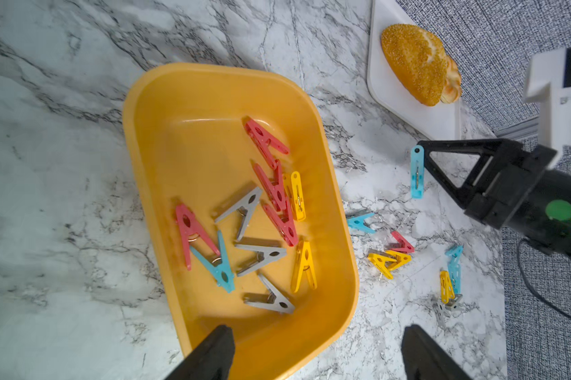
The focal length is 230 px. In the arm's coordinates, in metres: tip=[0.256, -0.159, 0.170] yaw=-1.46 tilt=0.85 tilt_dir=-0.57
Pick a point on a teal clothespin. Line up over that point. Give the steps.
Teal clothespin: at (417, 172)
Where the gripper would land: (222, 285)
Gap right in the picture ≈ 0.179 m
Gap up in the picture ≈ 0.110 m
Picture right, in the arm's axes = (cos(yaw), sin(yaw)) = (cos(-1.46), sin(-1.46)) = (0.111, -0.994)
Picture up, in the arm's axes = (-sin(yaw), cos(yaw)) = (0.994, 0.111)
Move = gap right × picture right + gap up × picture up = 0.179 × (0.111, -0.994) + 0.110 × (0.994, 0.111) = (0.129, -0.166) m
Goal = tip + move = (0.256, -0.159) + (0.129, -0.166) = (0.385, -0.325) m
Length of the move = √(0.129² + (-0.166)²) = 0.210 m
Lined up to begin with (within 0.02 m)? 0.210 ≥ 0.02, so no
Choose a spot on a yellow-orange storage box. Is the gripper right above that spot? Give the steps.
Yellow-orange storage box: at (132, 140)
Where the gripper would land: (222, 285)
Gap right in the picture ≈ -0.073 m
Gap up in the picture ≈ 0.097 m
Picture right, in the arm's axes = (cos(yaw), sin(yaw)) = (cos(-1.46), sin(-1.46)) = (0.111, -0.994)
Picture up, in the arm's axes = (-sin(yaw), cos(yaw)) = (0.994, 0.111)
Move = gap right × picture right + gap up × picture up = -0.073 × (0.111, -0.994) + 0.097 × (0.994, 0.111) = (0.088, 0.083) m
Goal = tip + move = (0.256, -0.159) + (0.088, 0.083) = (0.344, -0.076) m
Length of the move = √(0.088² + 0.083²) = 0.121 m
Lined up (within 0.02 m)? 0.121 ≥ 0.02, so no
